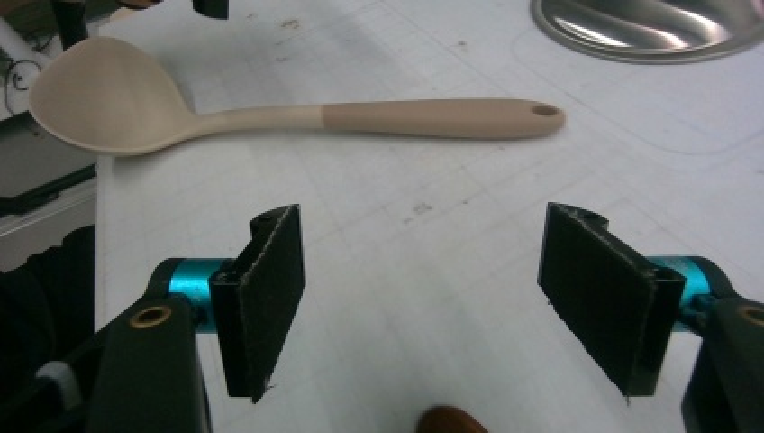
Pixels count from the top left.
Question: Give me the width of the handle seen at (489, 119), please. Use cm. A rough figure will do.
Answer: About 2cm

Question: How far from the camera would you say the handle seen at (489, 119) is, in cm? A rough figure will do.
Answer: About 20cm

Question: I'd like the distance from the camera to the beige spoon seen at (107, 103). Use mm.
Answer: About 257mm

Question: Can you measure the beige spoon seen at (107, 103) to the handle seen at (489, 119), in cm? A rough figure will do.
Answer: About 24cm

